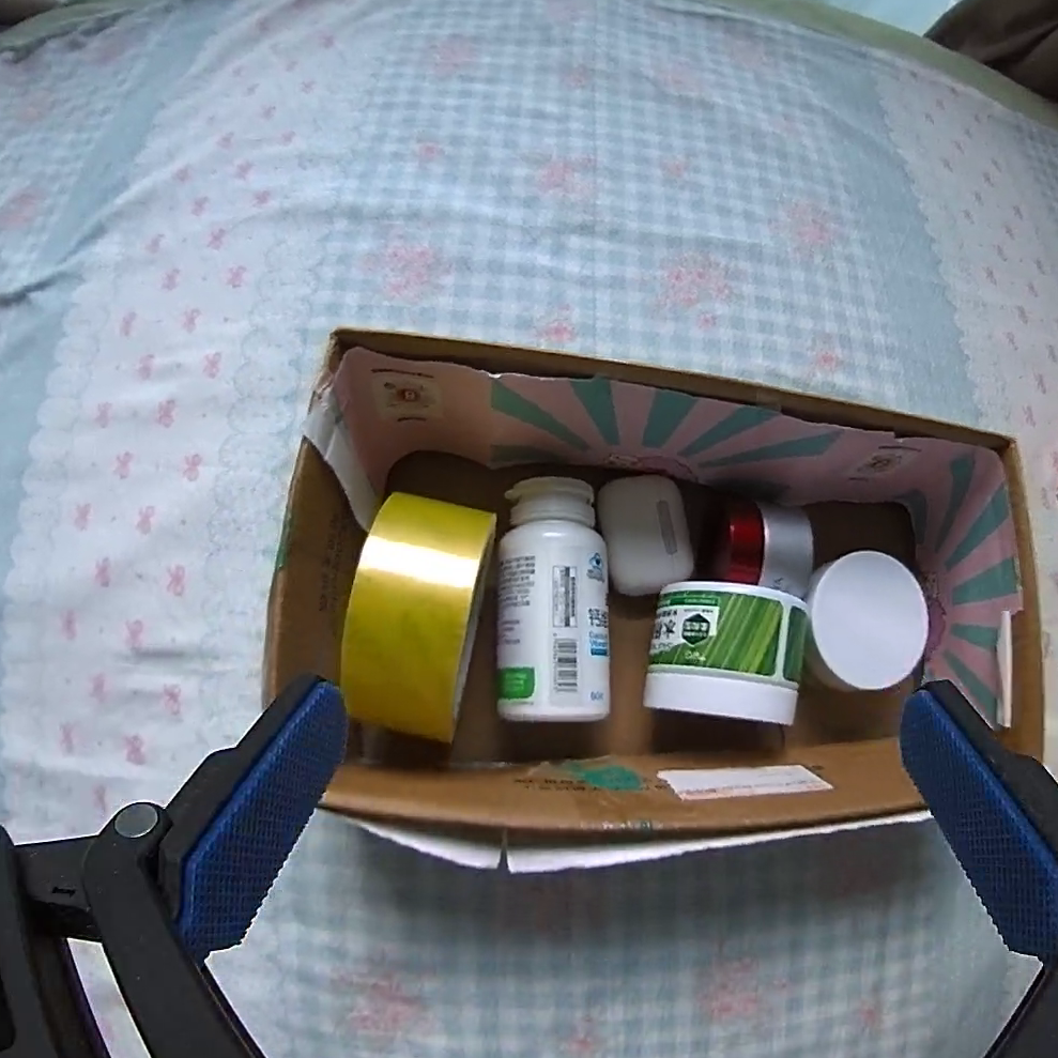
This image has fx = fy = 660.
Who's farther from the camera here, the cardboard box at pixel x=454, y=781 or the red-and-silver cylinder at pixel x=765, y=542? red-and-silver cylinder
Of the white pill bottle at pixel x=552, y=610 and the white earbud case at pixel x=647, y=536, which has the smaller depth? white pill bottle
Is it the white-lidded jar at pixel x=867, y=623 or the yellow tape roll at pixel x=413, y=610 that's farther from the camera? white-lidded jar
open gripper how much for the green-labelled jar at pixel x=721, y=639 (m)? 0.066
